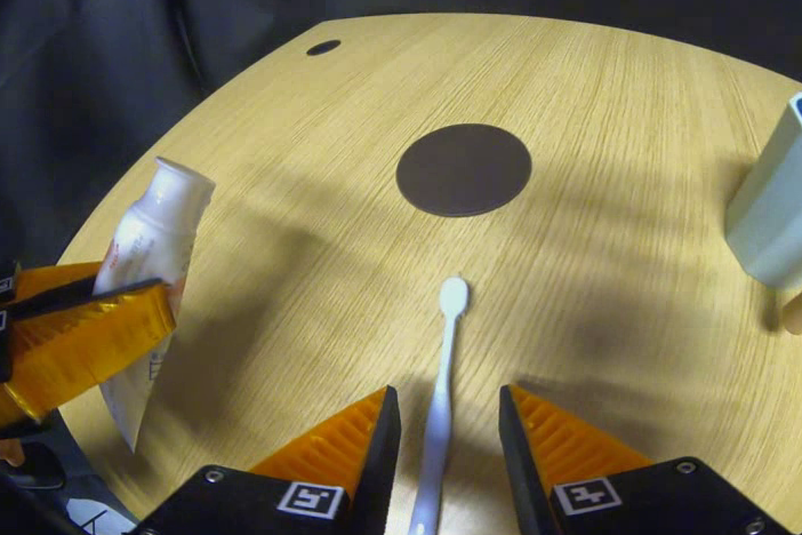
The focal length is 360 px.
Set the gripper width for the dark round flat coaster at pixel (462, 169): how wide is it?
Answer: 93 mm.
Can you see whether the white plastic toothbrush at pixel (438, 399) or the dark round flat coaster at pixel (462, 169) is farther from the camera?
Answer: The dark round flat coaster.
